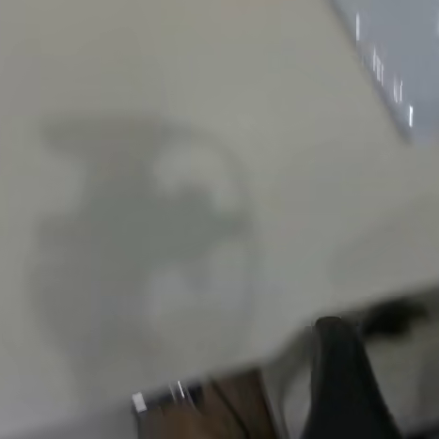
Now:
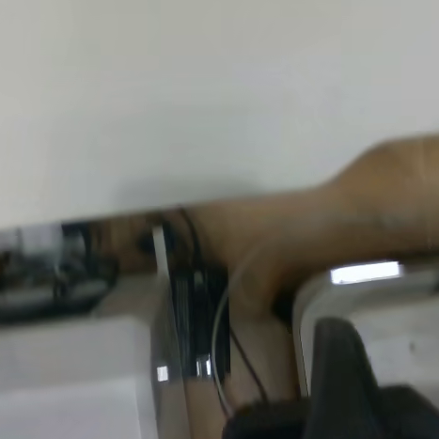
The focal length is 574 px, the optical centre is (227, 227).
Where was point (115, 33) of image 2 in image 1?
[85, 283]
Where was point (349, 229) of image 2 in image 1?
hidden
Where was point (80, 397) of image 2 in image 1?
out of view
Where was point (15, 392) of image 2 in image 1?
out of view
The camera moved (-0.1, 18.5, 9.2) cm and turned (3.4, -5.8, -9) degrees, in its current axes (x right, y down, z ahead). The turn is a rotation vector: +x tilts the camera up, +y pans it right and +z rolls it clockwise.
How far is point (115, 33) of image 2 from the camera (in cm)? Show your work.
In image 1: (85, 283)
Lens distortion: small
With the camera's turn undone = (85, 283) rotated by (-3.4, 5.8, 9) degrees = (135, 298)
Parallax in y = 298 - 33 = 265 px
Pixels from centre = 298 - 227 = 71 px
Depth = (focal length · move down - pixels from centre · move ahead) / parallax = (574 · 18.5 - 71 · 9.2) / 265 = (10619 - 653.2) / 265 = 9965.8 / 265 = 37.6 cm
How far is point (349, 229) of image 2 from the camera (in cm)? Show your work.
In image 1: hidden, so can't triangulate
Depth by eye ≈ 91.8 cm
